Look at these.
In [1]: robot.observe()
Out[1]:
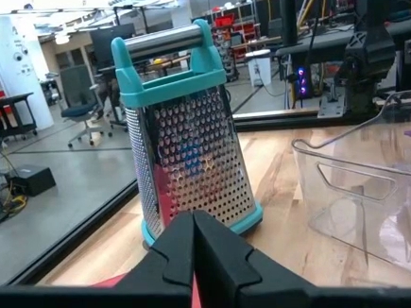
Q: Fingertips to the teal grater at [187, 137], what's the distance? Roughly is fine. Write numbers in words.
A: twenty-two centimetres
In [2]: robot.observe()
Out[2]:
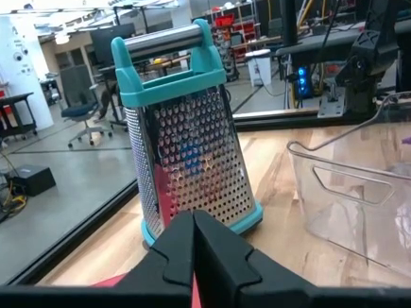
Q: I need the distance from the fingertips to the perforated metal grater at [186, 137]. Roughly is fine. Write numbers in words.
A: twenty-two centimetres
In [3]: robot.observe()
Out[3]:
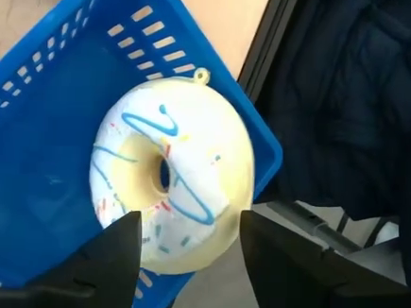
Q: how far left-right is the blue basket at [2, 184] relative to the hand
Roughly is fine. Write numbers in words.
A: nine centimetres left
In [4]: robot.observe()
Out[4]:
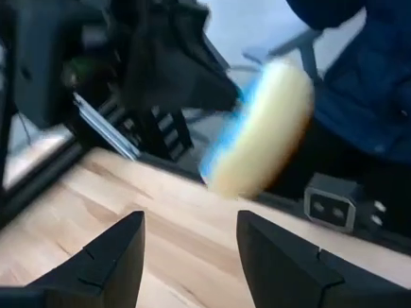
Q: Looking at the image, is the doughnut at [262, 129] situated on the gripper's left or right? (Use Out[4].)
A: right
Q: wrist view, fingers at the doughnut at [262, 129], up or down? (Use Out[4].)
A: up
